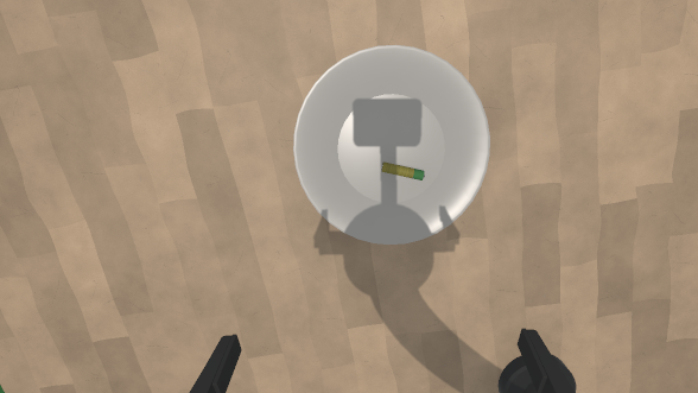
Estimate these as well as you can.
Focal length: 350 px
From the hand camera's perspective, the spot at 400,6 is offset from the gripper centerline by 10.1 cm up.
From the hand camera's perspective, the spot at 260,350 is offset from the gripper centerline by 25.4 cm down.
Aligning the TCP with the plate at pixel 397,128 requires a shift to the right.
